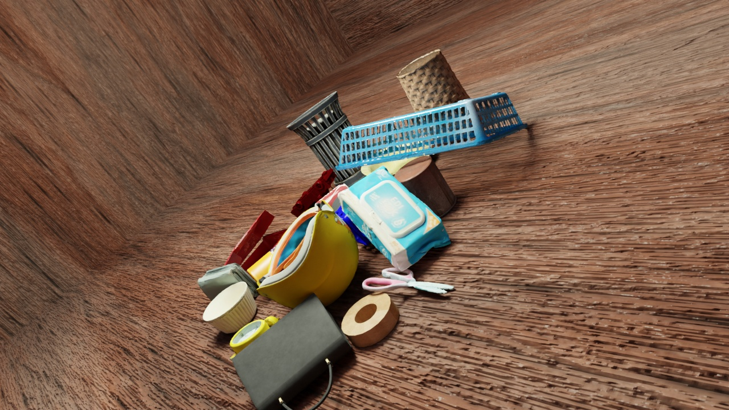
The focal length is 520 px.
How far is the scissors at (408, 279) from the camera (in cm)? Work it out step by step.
Opposite edges: (362, 283), (454, 288)
Actual size parallel to the image plane ~ 15.4 cm
Size in the image = sqrt((454 - 362)**2 + (288 - 283)**2) = 92 px
Distance from the camera = focal length * actual size / size in the image = 520 * 15.4 / 92 = 87.0 cm
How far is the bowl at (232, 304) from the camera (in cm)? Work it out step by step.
Opposite edges: (204, 320), (249, 288)
Actual size parallel to the image plane ~ 12.3 cm
Size in the image = sqrt((249 - 204)**2 + (320 - 288)**2) = 55 px
Distance from the camera = focal length * actual size / size in the image = 520 * 12.3 / 55 = 116.3 cm
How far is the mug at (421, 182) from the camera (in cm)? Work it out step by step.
Opposite edges: (407, 163), (452, 208)
Actual size parallel to the image plane ~ 12.9 cm
Size in the image = sqrt((452 - 407)**2 + (208 - 163)**2) = 64 px
Distance from the camera = focal length * actual size / size in the image = 520 * 12.9 / 64 = 104.8 cm
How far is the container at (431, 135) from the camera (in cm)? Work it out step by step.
Opposite edges: (339, 151), (518, 114)
Actual size parallel to the image plane ~ 39.6 cm
Size in the image = sqrt((518 - 339)**2 + (151 - 114)**2) = 183 px
Distance from the camera = focal length * actual size / size in the image = 520 * 39.6 / 183 = 112.5 cm
